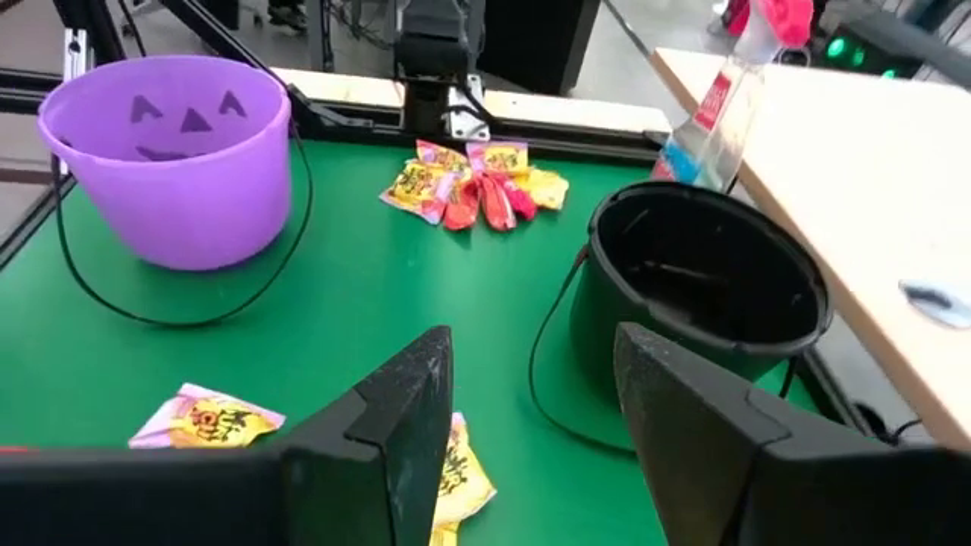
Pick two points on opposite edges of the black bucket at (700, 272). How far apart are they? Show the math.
Physical size ≈ 18.6 cm
Edges: (573, 299), (815, 265)
Size in pixels = √((815 - 573)² + (299 - 265)²) = 244 px
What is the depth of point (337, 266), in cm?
47.6
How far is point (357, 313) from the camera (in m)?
0.439
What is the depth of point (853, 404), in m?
0.429
